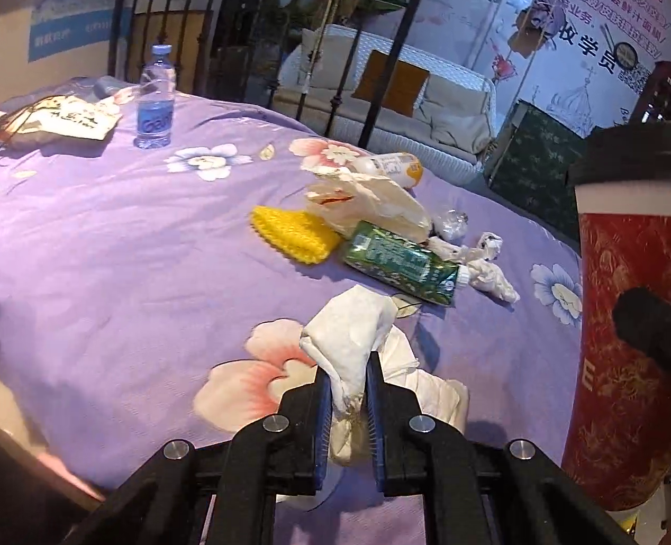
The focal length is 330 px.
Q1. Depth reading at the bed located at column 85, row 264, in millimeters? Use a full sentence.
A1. Along the camera's viewing axis, the bed located at column 85, row 264 is 240 millimetres out.

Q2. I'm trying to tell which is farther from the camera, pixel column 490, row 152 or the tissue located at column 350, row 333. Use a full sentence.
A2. Of pixel column 490, row 152 and the tissue located at column 350, row 333, the more remote from the camera is pixel column 490, row 152.

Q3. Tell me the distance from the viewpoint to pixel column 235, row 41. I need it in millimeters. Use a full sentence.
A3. Pixel column 235, row 41 has a depth from the camera of 1291 millimetres.

